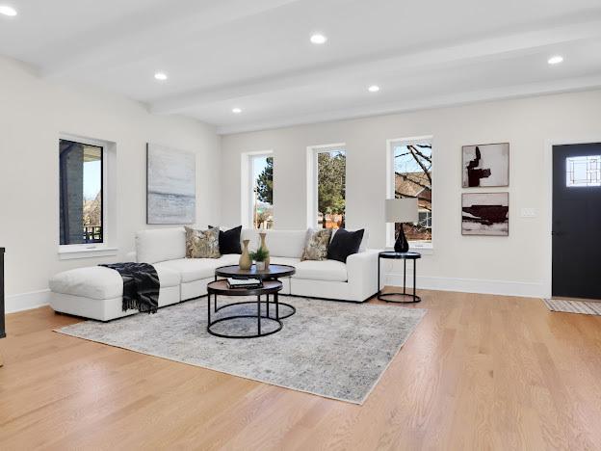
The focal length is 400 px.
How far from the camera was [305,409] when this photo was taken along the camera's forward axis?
208 cm

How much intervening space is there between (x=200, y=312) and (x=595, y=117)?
5.01 meters

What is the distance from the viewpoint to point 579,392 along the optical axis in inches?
88.8

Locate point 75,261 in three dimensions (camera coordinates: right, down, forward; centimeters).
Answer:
(-271, 44, 482)

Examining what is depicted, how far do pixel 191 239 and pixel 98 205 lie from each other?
1.30 metres

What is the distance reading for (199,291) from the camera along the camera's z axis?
4.81 m

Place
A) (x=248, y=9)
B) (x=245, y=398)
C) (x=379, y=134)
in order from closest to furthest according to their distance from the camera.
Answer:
(x=245, y=398), (x=248, y=9), (x=379, y=134)

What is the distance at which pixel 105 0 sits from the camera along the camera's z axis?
310cm

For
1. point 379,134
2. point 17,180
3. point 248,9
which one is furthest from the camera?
point 379,134

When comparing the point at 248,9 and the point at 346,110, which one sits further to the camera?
the point at 346,110

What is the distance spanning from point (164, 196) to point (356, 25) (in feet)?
12.5

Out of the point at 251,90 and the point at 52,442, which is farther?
the point at 251,90

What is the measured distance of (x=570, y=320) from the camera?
12.7 feet

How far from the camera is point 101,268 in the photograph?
411cm

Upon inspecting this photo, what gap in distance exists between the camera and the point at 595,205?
473 cm

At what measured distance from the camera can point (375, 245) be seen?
233 inches

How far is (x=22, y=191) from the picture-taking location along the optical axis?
426 cm

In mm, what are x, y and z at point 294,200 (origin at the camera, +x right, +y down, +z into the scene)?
(-102, -401, 6535)

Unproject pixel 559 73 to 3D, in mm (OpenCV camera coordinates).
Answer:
(2906, -1704, 4500)

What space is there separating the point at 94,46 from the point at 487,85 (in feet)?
14.3

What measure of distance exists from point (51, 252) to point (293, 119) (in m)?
3.83

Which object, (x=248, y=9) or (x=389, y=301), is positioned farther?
(x=389, y=301)

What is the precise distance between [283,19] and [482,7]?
156 cm
